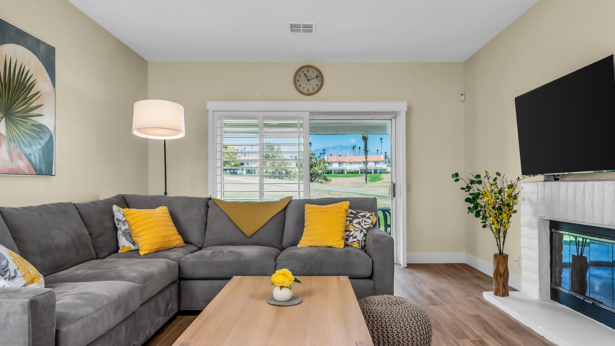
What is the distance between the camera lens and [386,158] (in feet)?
18.3

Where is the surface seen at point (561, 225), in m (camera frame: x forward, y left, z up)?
(3.23, -2.00, -0.42)

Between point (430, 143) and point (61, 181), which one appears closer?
point (61, 181)

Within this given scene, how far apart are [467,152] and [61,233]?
4475 mm

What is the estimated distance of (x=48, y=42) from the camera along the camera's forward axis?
3182 mm

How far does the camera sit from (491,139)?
4430mm

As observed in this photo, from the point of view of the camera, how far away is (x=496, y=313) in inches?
125

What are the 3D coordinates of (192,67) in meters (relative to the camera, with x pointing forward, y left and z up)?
(5.15, 1.47, 1.34)

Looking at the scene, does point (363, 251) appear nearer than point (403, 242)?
Yes

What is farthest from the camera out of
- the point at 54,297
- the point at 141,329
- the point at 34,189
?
the point at 34,189

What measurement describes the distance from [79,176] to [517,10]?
4.22 meters

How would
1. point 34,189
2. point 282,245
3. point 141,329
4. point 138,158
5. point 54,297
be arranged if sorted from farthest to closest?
point 138,158
point 282,245
point 34,189
point 141,329
point 54,297

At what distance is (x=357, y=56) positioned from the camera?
4996 mm

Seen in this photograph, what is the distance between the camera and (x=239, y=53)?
4852 millimetres

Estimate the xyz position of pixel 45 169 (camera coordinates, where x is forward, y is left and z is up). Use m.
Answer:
(3.06, 2.01, 0.02)

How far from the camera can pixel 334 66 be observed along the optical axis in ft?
17.0

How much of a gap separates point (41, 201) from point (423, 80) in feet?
14.4

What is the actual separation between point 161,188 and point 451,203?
3706mm

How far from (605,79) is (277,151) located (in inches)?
135

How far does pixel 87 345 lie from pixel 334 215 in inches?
83.6

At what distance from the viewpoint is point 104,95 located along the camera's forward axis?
159 inches

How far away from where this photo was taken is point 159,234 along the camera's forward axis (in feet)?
10.8

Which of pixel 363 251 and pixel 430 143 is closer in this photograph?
pixel 363 251
